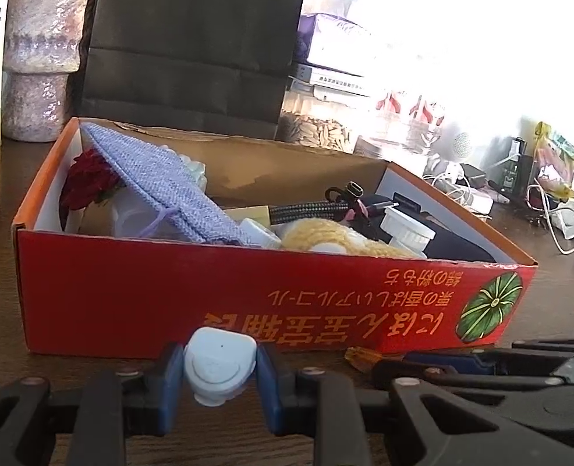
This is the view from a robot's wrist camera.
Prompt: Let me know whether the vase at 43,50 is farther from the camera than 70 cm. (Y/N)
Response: N

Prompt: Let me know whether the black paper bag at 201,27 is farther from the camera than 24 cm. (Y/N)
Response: Y

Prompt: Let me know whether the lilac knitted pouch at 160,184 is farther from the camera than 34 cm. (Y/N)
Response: N

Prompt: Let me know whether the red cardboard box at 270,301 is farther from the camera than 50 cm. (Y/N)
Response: N

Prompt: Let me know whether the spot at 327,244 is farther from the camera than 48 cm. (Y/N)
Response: N

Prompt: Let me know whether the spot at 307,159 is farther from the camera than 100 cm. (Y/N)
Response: N

